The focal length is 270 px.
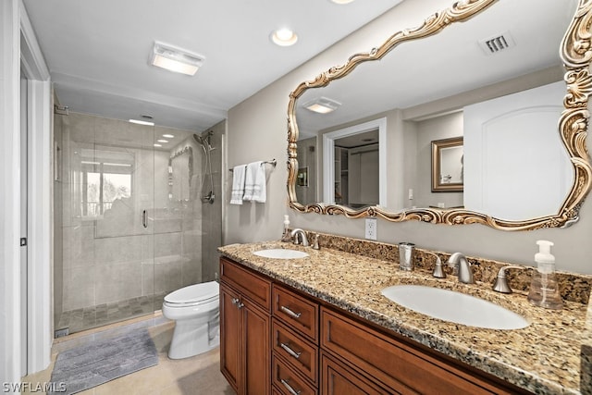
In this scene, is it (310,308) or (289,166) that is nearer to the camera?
(310,308)

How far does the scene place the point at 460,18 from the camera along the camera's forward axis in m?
1.15

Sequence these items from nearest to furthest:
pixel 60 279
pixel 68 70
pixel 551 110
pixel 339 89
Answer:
pixel 551 110
pixel 339 89
pixel 68 70
pixel 60 279

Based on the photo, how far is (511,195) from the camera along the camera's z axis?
40.6 inches

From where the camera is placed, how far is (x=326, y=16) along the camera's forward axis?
1.47 m

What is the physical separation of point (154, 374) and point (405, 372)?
1.98m

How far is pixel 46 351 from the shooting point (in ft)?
6.59

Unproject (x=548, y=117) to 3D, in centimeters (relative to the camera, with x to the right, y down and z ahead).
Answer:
(91, -29, 96)

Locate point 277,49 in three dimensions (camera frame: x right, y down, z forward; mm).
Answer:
(-128, -996, 1800)

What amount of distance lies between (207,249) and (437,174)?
9.43 ft

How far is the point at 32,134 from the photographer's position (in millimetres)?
1924

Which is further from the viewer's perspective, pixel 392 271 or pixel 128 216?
pixel 128 216

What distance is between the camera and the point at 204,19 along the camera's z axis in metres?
1.51

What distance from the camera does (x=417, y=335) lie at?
2.26 ft

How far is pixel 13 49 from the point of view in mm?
1180

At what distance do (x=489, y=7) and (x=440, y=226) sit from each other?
3.01 ft

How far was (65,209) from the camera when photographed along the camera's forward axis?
2.73m

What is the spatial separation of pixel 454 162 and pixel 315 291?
838 millimetres

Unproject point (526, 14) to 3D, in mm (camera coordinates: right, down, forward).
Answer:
(864, -686, 1001)

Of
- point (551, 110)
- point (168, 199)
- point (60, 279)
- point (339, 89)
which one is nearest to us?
point (551, 110)

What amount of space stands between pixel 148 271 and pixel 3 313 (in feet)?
7.14

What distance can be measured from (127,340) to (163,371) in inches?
27.5

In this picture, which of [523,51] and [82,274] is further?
[82,274]
